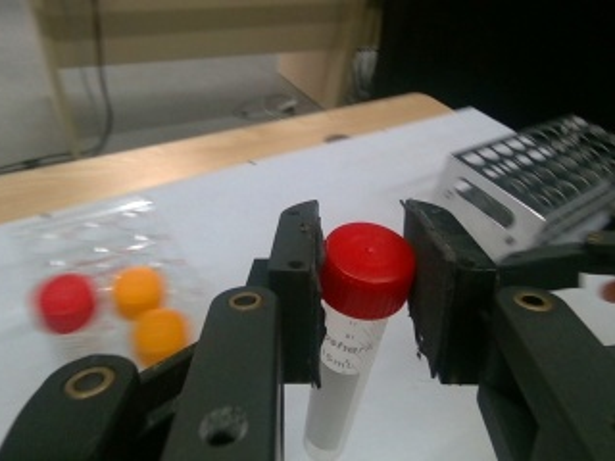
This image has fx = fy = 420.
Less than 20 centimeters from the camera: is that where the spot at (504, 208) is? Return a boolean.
False
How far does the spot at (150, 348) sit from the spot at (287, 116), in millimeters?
Approx. 1933 millimeters.
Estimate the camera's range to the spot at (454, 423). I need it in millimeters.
Approx. 266 millimeters.
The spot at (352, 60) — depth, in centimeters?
Approx. 184.3 centimeters.
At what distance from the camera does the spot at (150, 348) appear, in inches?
Approx. 5.8 inches.
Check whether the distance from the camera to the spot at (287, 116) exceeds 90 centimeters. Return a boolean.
True
